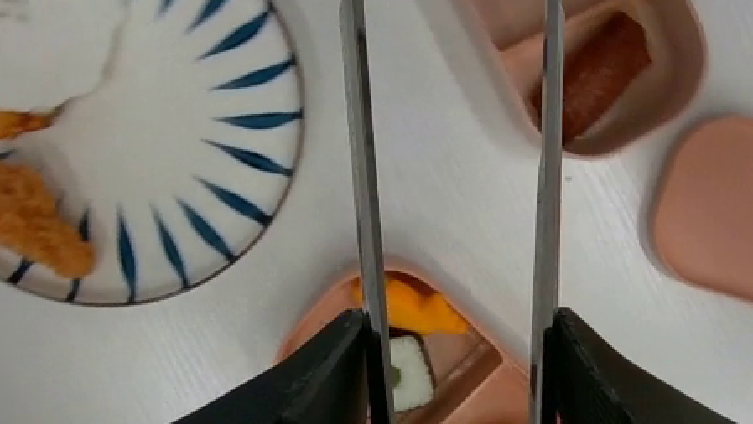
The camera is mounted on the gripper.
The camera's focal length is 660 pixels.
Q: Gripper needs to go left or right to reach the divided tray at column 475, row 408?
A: right
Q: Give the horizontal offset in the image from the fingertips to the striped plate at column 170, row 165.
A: 0.151 m left
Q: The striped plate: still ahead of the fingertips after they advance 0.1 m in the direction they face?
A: yes
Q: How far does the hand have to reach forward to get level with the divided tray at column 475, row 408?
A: 0.087 m
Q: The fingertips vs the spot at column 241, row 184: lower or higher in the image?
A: lower
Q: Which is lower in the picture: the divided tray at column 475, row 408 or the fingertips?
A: the divided tray at column 475, row 408
